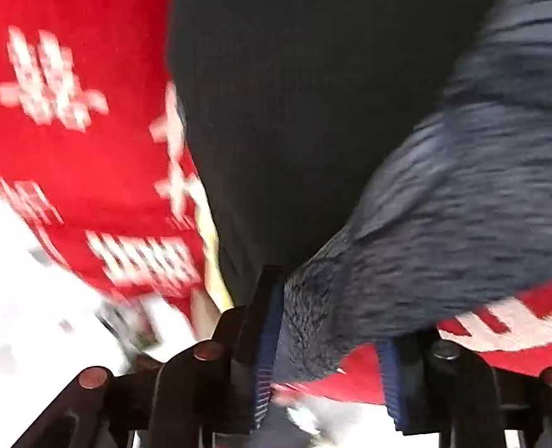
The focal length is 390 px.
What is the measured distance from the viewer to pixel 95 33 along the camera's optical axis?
389mm

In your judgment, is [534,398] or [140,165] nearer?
[534,398]

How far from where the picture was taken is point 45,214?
84.8 cm

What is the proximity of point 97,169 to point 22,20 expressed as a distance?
0.365m

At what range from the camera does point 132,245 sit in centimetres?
107.5

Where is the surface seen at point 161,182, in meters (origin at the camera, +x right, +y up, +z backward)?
(-0.235, 0.079, -0.756)

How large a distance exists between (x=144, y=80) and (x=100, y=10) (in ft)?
0.447

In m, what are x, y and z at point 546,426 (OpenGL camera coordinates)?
(0.048, -0.041, -0.052)

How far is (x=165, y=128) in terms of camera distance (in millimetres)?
595

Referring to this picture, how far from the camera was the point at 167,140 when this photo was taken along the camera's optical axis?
2.058ft

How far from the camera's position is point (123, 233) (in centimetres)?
99.9

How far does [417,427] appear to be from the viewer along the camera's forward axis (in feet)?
0.215

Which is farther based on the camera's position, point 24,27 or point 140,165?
point 140,165

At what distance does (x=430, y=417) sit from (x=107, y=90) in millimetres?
551

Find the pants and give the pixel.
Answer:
(333,3)

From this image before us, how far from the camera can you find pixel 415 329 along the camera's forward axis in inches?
3.37

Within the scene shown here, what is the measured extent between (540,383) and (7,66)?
611mm
